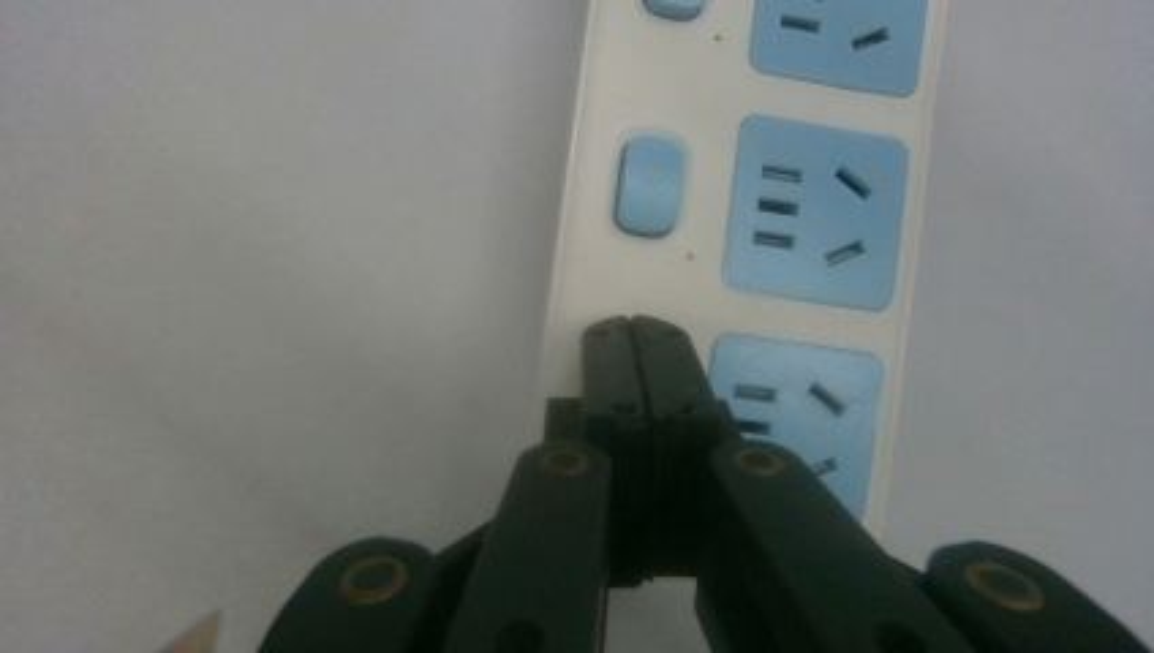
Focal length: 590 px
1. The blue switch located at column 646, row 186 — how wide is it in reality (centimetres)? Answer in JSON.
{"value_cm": 1.2}
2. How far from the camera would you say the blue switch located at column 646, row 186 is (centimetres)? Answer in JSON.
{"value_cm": 10.9}
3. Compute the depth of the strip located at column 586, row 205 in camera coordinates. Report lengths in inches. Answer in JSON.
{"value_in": 4.3}
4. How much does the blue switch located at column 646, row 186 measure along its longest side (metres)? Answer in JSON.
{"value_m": 0.019}
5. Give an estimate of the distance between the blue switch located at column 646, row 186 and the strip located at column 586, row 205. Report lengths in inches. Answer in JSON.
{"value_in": 0.5}
